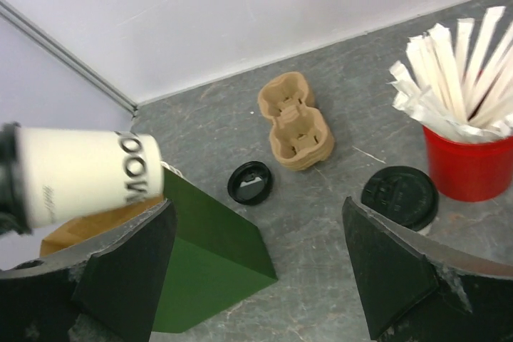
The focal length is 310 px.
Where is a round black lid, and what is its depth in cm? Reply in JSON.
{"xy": [398, 192], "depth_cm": 37.3}
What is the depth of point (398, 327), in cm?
9.0
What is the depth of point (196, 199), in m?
0.414
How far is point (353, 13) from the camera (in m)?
0.670
